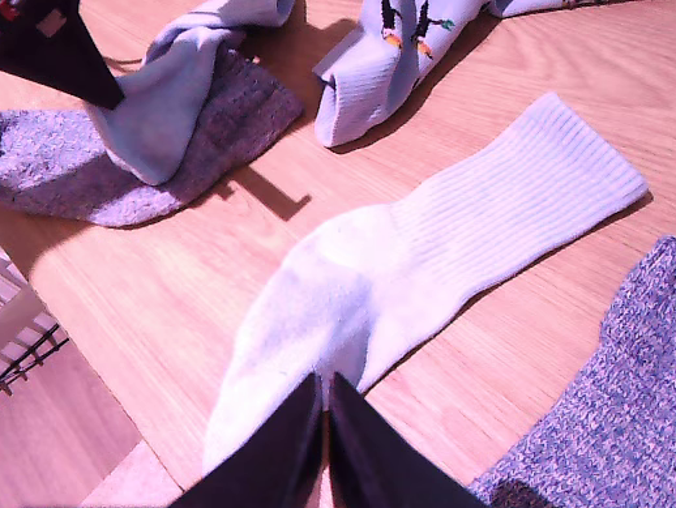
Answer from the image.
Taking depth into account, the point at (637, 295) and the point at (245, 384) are 0.153 meters apart.
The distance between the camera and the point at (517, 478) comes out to 0.211 meters.
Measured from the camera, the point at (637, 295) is 0.225 meters away.
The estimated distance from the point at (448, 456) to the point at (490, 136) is 0.162 meters.
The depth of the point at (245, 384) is 0.234 meters.
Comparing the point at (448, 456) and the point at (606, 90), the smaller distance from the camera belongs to the point at (448, 456).
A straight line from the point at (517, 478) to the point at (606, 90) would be 0.196 meters long.
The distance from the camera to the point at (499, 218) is 0.273 meters.
